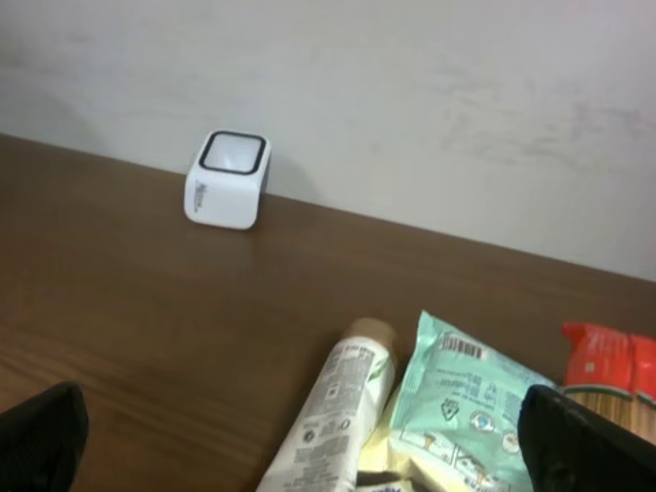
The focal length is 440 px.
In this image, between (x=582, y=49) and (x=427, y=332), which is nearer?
(x=427, y=332)

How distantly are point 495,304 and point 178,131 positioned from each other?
1.639 ft

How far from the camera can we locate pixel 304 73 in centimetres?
57.8

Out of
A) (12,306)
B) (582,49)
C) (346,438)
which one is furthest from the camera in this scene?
(582,49)

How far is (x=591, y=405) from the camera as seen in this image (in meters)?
0.25

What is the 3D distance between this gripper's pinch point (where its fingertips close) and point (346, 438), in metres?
0.17

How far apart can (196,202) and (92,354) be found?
9.54 inches

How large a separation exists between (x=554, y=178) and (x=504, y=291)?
16.8cm

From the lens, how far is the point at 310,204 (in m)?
0.66

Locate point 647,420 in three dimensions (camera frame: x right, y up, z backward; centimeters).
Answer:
(16.3, -8.9, -23.6)

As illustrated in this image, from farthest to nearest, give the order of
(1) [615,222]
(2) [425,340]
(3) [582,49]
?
(1) [615,222] > (3) [582,49] > (2) [425,340]

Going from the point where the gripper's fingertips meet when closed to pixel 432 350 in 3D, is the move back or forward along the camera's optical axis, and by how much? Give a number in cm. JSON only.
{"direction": "forward", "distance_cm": 18.7}

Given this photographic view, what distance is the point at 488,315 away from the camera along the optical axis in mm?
467

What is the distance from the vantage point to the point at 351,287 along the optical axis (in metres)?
0.47

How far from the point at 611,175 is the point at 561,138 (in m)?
0.08

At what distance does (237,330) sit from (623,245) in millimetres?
504

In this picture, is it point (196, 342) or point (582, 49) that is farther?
point (582, 49)

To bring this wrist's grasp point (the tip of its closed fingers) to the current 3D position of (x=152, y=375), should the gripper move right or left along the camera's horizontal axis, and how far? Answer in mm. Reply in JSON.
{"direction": "left", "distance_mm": 124}

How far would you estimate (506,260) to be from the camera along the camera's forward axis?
1.919 ft

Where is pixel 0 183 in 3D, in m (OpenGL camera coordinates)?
(-0.436, 0.083, -0.560)

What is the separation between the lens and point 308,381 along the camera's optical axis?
1.123 ft

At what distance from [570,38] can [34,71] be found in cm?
75.0

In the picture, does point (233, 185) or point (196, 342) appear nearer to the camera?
point (196, 342)

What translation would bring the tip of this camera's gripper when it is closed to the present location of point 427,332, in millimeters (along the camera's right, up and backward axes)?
(71, -23, -203)

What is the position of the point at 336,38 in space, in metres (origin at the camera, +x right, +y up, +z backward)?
(0.011, 0.258, -0.552)

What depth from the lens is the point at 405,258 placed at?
0.55 m

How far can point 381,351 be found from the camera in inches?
12.44
